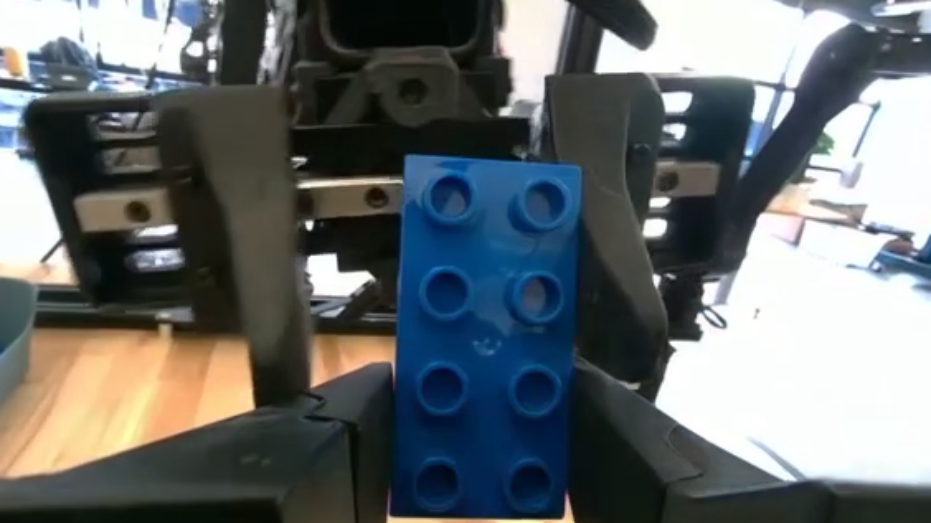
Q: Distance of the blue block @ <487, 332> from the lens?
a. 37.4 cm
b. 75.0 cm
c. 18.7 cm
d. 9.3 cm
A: d
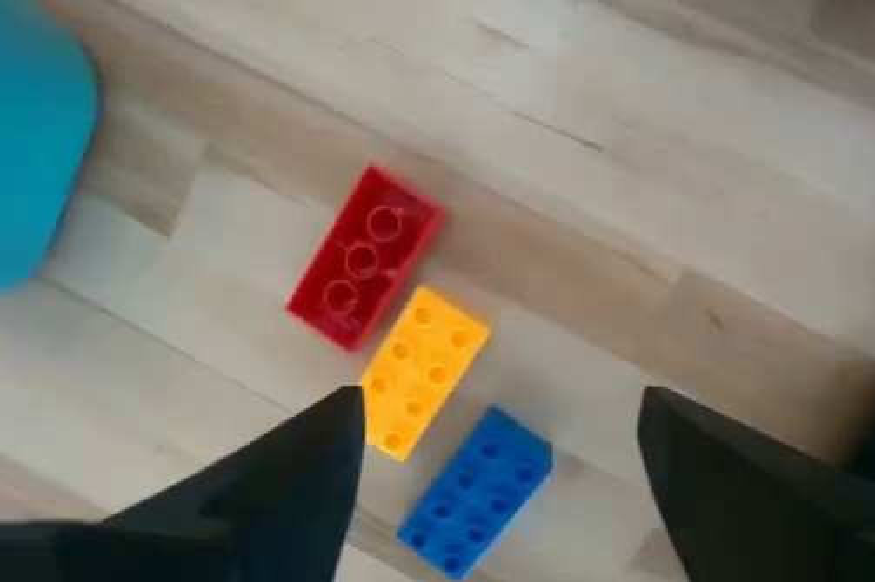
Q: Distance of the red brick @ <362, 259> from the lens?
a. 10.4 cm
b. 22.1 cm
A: b
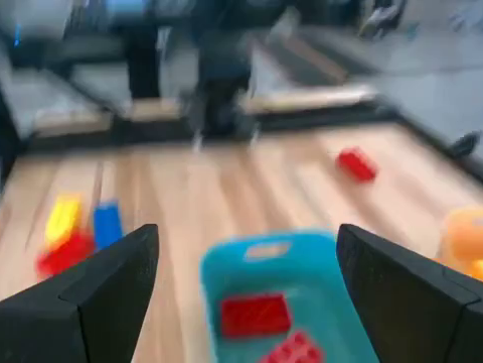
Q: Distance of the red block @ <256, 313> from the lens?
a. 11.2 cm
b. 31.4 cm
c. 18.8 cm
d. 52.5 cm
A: b
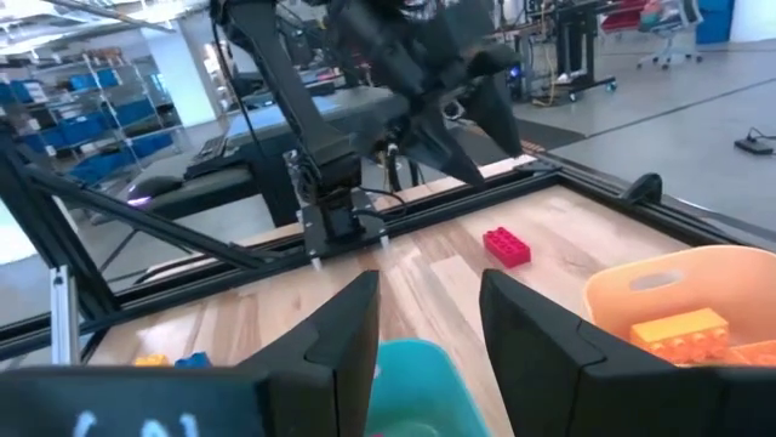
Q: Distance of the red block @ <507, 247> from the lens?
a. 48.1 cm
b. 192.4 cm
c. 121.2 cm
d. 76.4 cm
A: a
